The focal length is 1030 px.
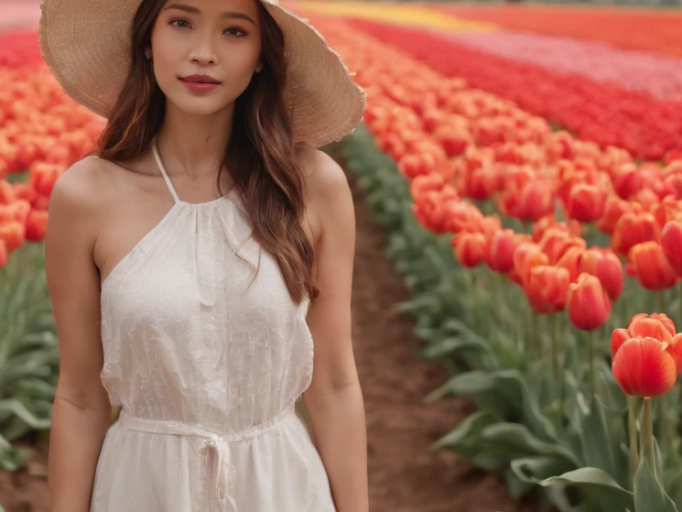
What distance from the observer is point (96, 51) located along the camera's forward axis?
218 centimetres

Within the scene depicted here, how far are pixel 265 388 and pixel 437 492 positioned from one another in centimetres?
230

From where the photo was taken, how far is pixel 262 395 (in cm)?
195

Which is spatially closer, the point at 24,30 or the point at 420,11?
the point at 24,30

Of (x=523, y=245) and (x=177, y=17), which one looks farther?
(x=523, y=245)

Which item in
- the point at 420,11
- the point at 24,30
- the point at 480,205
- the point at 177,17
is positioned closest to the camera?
the point at 177,17

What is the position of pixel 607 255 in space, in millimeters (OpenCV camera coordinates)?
(719, -3, 2900)

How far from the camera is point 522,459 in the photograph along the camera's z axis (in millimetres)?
3374

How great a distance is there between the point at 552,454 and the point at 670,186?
101 centimetres

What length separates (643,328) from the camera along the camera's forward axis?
209 cm

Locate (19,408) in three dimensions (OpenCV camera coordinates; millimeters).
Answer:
(-1113, 529, 3507)

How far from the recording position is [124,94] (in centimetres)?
206

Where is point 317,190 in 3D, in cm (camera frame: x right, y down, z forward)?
(-5, -13, 203)

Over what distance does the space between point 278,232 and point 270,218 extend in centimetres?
4

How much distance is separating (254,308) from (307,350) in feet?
0.56

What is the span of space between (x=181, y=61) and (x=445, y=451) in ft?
9.46

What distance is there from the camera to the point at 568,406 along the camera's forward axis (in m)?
3.39

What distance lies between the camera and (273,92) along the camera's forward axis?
6.76 ft

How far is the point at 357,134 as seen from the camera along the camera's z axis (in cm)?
1155

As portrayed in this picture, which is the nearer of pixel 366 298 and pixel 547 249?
pixel 547 249

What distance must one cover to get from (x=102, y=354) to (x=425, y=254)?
14.8ft

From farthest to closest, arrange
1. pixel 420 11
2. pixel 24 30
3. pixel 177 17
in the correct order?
1. pixel 420 11
2. pixel 24 30
3. pixel 177 17

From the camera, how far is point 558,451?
10.4 ft
